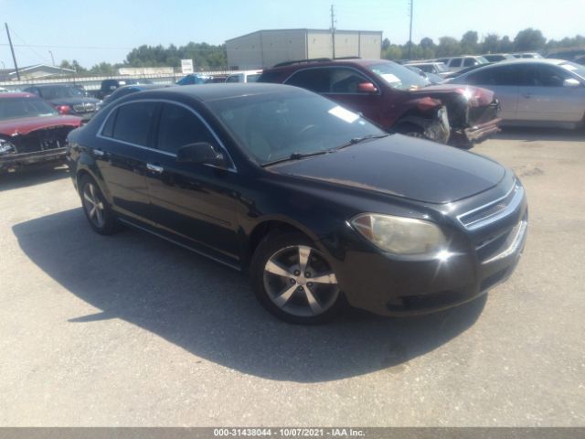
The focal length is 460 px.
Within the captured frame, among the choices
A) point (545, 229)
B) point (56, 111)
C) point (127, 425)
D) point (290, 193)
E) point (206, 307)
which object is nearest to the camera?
point (127, 425)

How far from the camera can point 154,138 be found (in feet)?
13.9

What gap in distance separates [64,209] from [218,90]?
3.70 metres

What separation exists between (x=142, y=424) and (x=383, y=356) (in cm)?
149

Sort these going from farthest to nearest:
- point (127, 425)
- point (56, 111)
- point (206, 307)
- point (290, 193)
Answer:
point (56, 111), point (206, 307), point (290, 193), point (127, 425)

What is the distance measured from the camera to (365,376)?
2.78m

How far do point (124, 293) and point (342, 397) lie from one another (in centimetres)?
227

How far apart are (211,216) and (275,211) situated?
0.76 m

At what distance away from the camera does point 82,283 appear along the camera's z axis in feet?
13.9

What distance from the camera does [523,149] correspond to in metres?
8.62

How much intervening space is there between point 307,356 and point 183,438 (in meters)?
0.92

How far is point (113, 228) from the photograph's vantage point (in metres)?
5.29

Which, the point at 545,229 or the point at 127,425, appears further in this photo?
the point at 545,229

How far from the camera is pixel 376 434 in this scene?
7.73 ft

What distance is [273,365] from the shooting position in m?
2.93

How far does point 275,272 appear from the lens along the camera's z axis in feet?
10.6

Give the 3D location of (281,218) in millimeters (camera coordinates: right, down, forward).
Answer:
(-77, -9, 3096)

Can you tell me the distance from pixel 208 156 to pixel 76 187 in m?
3.19

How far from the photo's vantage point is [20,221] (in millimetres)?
6266

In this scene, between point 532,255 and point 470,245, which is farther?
point 532,255

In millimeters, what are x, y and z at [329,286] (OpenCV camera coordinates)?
(249, 453, 3094)

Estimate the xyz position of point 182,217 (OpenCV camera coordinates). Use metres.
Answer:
(-0.95, -0.02, 3.96)

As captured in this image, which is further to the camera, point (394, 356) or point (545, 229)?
point (545, 229)
